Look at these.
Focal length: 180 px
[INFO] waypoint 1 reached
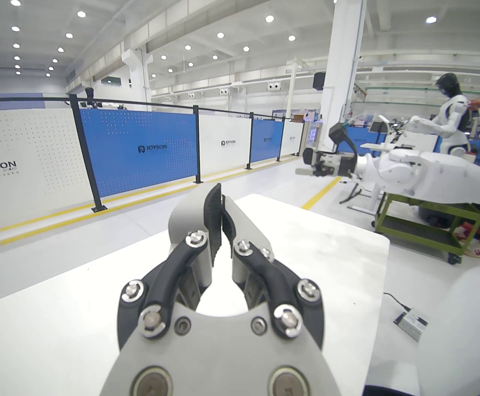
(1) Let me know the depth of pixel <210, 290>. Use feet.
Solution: 1.3 ft
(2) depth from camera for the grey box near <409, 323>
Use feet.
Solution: 2.7 ft
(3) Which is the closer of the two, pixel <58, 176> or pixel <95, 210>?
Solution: pixel <58, 176>
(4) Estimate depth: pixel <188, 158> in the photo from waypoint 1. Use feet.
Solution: 8.9 ft
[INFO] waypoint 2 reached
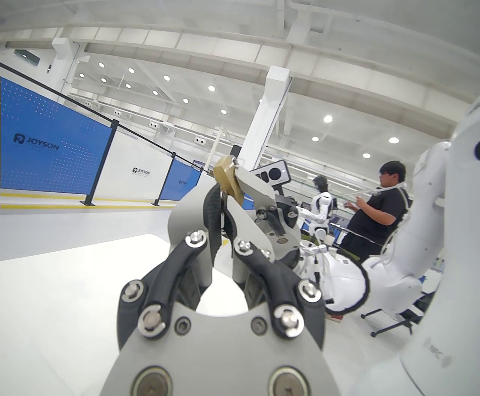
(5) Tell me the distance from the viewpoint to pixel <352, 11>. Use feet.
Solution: 10.2 ft
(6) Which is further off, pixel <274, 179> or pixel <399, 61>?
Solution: pixel <399, 61>
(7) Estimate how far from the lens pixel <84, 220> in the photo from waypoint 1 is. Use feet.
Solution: 5.6 ft
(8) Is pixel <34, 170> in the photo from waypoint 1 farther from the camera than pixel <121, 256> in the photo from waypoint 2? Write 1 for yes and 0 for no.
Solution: 1
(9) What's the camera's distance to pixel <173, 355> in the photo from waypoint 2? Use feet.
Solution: 0.2 ft
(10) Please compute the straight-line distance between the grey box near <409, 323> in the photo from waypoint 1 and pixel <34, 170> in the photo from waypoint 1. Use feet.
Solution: 9.5 ft
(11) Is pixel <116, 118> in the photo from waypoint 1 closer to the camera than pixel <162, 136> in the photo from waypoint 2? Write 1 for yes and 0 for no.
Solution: 1
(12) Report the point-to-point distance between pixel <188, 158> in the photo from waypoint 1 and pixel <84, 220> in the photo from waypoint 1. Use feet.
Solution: 5.1 ft
